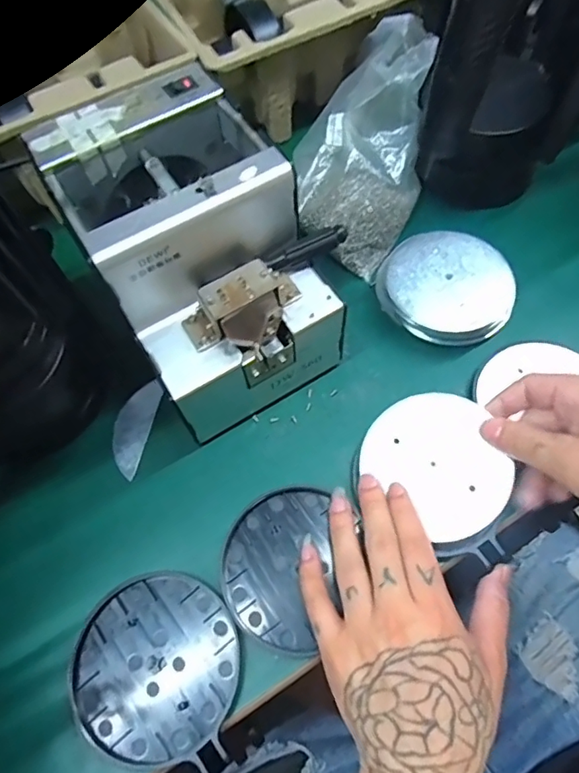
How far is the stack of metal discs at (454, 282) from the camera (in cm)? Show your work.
Edges: (374, 286), (516, 286)
True span ≈ 11.3 cm
Apparent span = 516 − 374 = 142 px
Focal length ≈ 500 px
Distance = focal length × true span ÷ apparent span = 500 × 11.3 ÷ 142 = 39.8 cm
